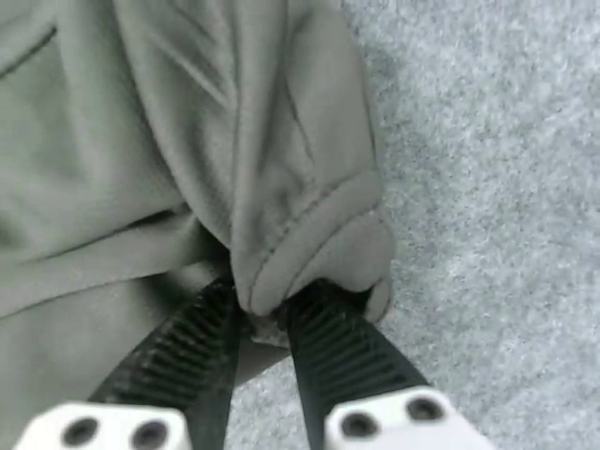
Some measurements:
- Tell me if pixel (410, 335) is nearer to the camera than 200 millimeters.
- Yes.
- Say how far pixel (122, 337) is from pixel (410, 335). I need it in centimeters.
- Estimated: 9.0 centimeters.
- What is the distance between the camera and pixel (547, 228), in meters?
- Maybe 0.136 meters.
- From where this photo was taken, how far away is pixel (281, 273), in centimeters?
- Pixel (281, 273) sits about 11.6 centimeters away.
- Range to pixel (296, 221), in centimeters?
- That's 11.6 centimeters.
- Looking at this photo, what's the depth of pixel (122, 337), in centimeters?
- It's roughly 12.3 centimeters from the lens.
